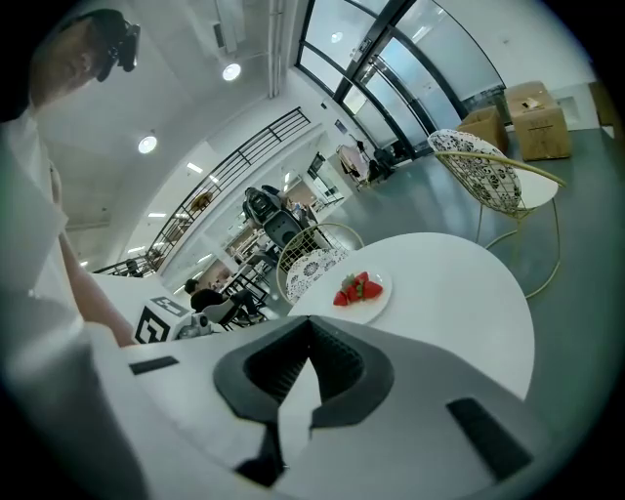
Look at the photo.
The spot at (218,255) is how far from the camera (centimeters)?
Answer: 438.2 centimeters
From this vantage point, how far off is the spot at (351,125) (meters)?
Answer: 3.482 meters
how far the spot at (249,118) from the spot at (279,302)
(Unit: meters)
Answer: 5.712 meters
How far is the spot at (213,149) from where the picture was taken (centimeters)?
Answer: 382.0 centimeters
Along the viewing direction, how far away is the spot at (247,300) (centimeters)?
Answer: 218.3 centimeters
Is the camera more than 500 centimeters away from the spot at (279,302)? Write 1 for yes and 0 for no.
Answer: 0
